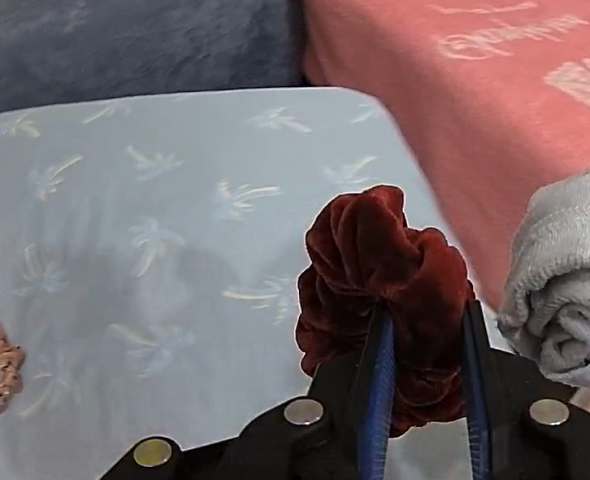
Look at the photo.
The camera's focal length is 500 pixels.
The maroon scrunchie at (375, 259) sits 4.5 in from the camera.
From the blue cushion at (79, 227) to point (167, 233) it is 2.8 in.
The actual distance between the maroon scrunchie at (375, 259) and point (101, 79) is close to 22.6 in.
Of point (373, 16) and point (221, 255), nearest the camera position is point (221, 255).
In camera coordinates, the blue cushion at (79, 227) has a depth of 13.9 in.
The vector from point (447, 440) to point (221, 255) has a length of 7.5 in.
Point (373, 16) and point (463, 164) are 8.1 in apart.
